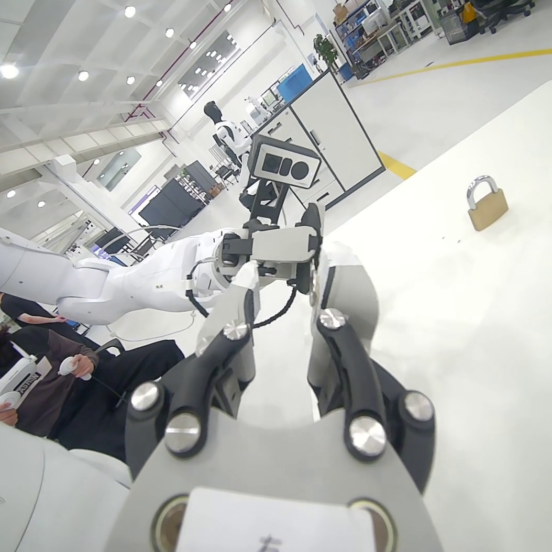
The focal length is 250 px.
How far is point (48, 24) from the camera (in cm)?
289.2
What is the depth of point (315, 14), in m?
4.867
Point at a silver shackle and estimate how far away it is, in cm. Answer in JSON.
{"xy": [481, 178], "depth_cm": 28.0}
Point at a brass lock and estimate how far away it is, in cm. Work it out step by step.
Location: (484, 212)
Edges: (469, 208), (503, 194)
Span in the image = √((503 − 469)² + (208 − 194)²) = 37 px
Real span ≈ 4.4 cm
Distance = focal length × real span ÷ span in the image = 250 × 4.4 ÷ 37 = 29.7 cm
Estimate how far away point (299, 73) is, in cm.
273.6
